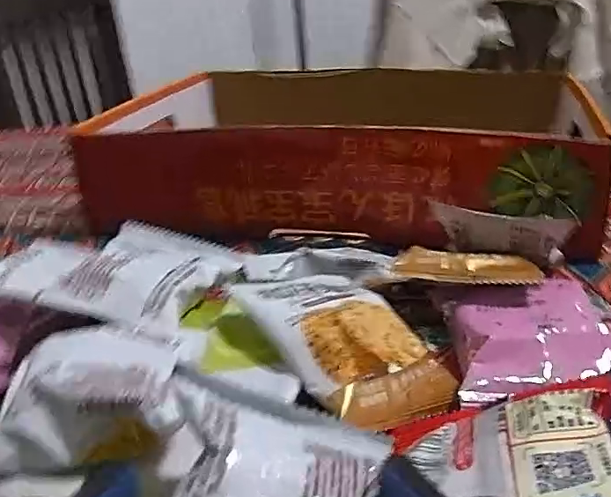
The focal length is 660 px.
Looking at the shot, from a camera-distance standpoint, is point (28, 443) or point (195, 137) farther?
point (195, 137)

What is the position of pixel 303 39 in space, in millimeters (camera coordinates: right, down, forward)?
(0, -577, 1744)

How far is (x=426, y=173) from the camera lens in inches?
12.98

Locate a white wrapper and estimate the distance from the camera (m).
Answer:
(561, 459), 0.147 m

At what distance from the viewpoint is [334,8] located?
1720 millimetres

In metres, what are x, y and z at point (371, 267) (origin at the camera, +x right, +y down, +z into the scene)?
(0.029, 0.008, 0.294)

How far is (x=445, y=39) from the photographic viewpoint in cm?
115.6

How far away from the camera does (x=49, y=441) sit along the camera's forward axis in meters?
0.169

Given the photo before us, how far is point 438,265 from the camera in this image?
261mm

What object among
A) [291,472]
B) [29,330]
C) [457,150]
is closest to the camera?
[291,472]

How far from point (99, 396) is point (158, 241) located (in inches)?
4.98

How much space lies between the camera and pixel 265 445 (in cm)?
14.3

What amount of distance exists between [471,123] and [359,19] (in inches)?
52.23

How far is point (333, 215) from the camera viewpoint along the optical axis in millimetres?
355

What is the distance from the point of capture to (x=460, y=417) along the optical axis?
0.167 meters

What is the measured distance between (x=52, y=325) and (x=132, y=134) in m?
0.150

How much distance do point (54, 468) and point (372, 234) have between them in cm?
22.4

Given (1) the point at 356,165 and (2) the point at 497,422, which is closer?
(2) the point at 497,422
